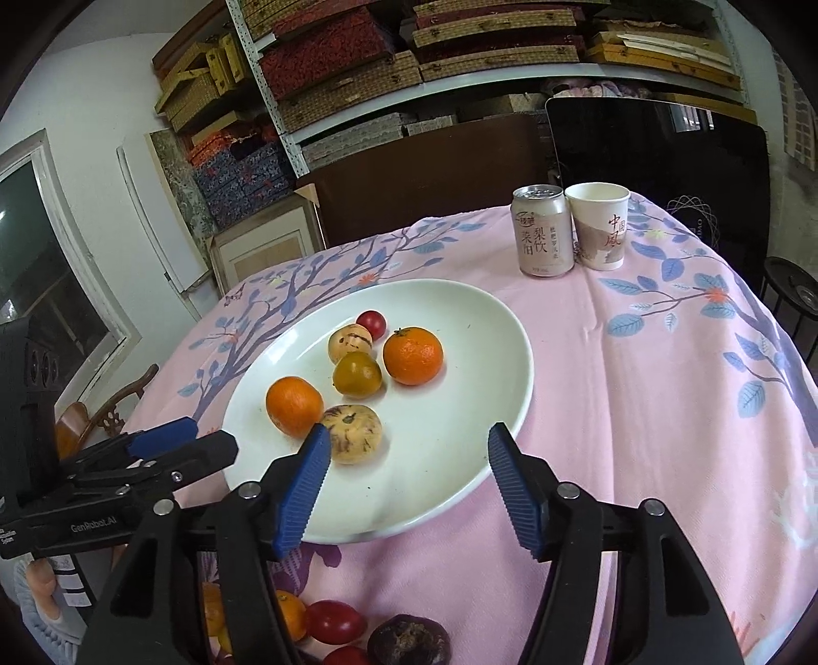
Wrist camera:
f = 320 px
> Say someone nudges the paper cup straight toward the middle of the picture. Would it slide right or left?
Left
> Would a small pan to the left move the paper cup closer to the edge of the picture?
Yes
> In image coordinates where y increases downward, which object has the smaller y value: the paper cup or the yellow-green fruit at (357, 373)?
The paper cup
